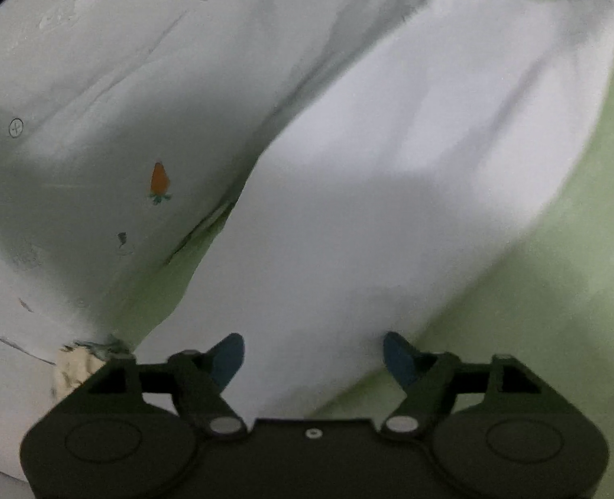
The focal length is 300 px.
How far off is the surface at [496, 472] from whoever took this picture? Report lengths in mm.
Looks like 34 millimeters.
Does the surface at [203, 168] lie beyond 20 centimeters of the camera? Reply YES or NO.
YES.
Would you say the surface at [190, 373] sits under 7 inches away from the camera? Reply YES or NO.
YES.
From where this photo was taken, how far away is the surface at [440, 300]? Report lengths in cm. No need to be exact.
About 16 centimeters.
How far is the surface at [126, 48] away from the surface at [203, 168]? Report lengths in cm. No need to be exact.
Approximately 21 centimeters.
